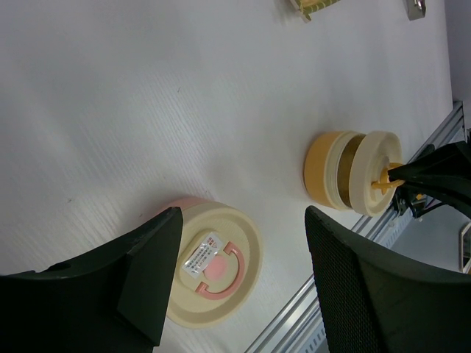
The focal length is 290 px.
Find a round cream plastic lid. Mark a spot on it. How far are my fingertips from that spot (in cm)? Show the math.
Where the fingertips would meet: at (241, 214), depth ≈ 14.9 cm
Round cream plastic lid: at (207, 220), depth ≈ 25.9 cm
Ahead = object depth − fingertip depth = 25.9 − 14.9 = 11.0 cm
Right of the fingertips ≈ -3.0 cm
Down from the fingertips ≈ 2.0 cm
Distance = √(ahead² + right² + down²) = √(11.0² + (-3.0)² + 2.0²) = 11.6 cm
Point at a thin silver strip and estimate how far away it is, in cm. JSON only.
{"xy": [299, 314], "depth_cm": 45.4}
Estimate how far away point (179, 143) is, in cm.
29.9
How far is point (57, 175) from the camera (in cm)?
23.7
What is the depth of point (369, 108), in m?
0.507
